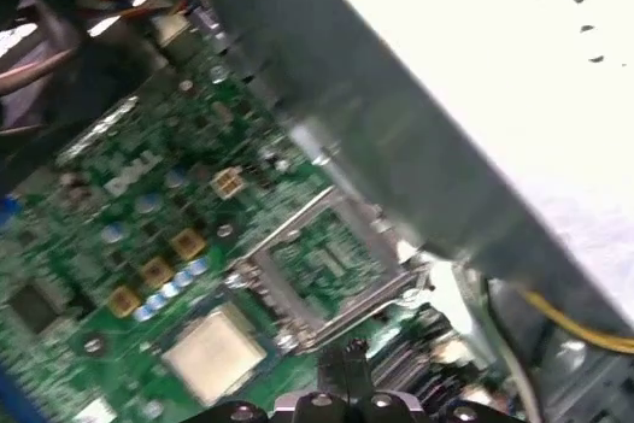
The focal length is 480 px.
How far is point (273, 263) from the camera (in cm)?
21.3
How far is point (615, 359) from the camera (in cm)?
22.3
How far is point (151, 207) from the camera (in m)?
0.210
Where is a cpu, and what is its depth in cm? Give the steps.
Pixel: (215, 354)
Endpoints: (184, 381), (251, 325)
Size in the image = sqrt((251 - 184)**2 + (381 - 325)**2) = 87 px
Physical size ~ 3.7 cm
Depth = focal length * physical size / size in the image = 480 * 3.7 / 87 = 20.4 cm
